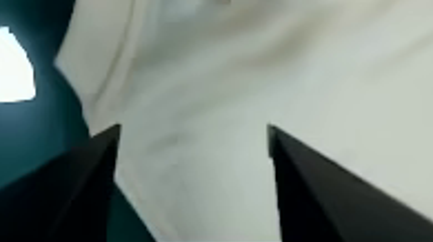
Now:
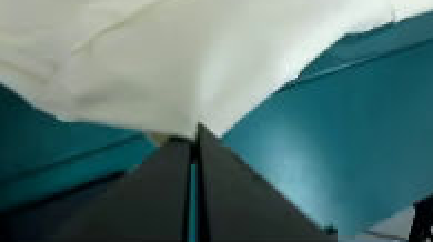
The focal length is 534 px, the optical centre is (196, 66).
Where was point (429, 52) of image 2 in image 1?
out of view
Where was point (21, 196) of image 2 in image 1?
out of view
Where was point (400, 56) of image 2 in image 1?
out of view
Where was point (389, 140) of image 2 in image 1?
out of view
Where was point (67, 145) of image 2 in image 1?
out of view
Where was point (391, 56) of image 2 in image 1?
out of view
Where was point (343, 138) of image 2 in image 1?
out of view
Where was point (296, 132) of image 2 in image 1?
out of view
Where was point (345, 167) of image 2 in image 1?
out of view
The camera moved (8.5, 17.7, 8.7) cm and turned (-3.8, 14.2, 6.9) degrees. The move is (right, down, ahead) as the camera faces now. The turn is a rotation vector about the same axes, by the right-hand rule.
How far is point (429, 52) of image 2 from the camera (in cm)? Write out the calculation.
In image 1: out of view, so can't triangulate
Estimated depth ≈ 46.4 cm
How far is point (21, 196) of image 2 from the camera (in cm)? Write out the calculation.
In image 1: out of view, so can't triangulate
Estimated depth ≈ 29.9 cm
